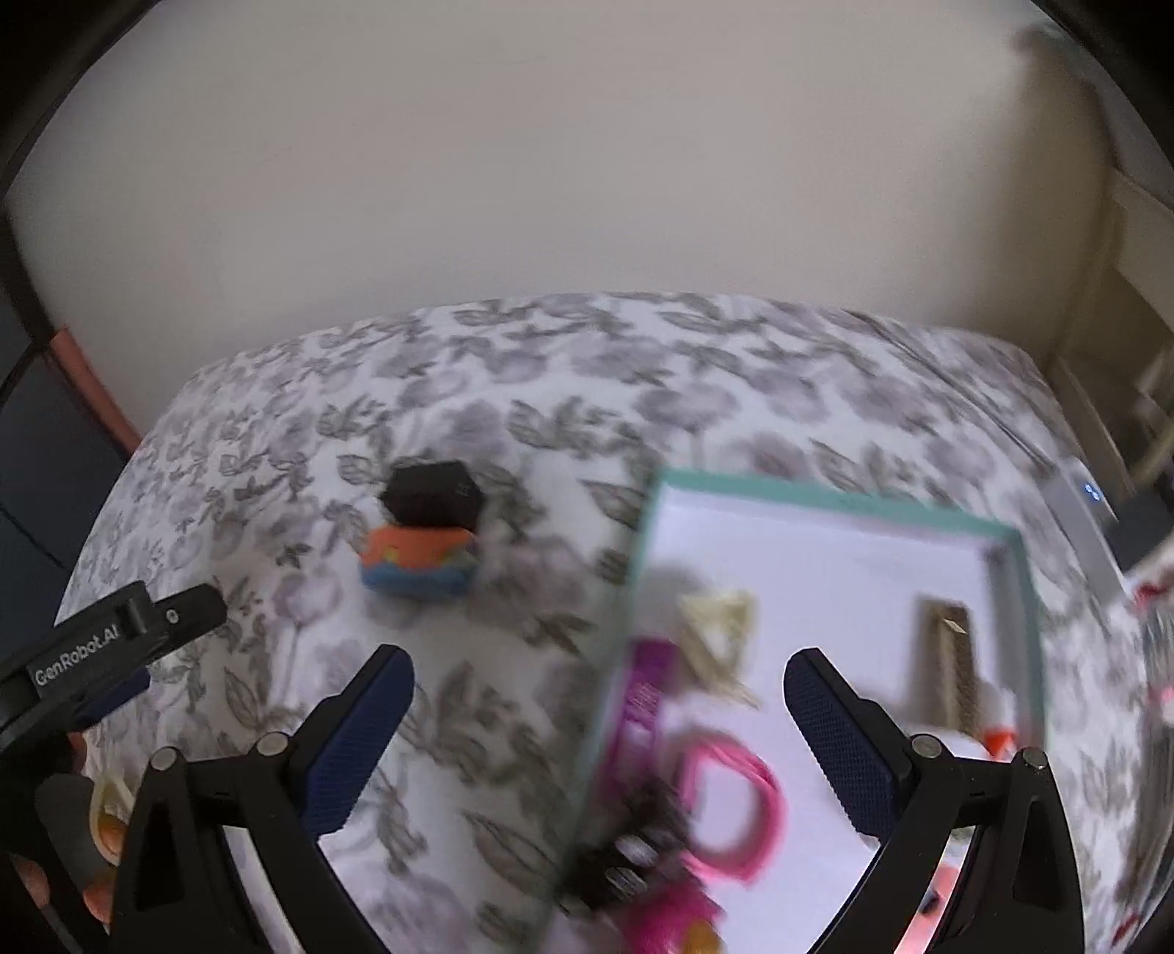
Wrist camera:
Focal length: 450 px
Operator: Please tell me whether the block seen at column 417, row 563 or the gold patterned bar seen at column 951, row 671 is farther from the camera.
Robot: The block.
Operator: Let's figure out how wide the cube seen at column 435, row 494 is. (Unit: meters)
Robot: 0.039 m.
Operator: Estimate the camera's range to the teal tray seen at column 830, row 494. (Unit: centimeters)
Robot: 21.7 cm.
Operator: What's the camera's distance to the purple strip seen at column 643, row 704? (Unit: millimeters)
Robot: 188 mm.
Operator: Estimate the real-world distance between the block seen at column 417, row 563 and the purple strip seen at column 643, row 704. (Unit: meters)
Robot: 0.143 m.
